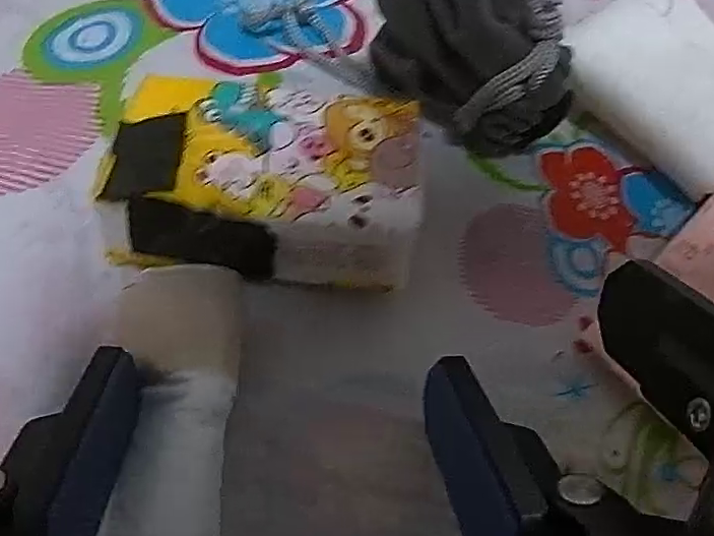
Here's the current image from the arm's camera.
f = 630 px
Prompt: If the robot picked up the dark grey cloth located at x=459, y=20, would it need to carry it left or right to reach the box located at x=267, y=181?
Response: left

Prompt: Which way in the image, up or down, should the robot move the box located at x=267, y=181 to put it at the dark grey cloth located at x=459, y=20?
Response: up

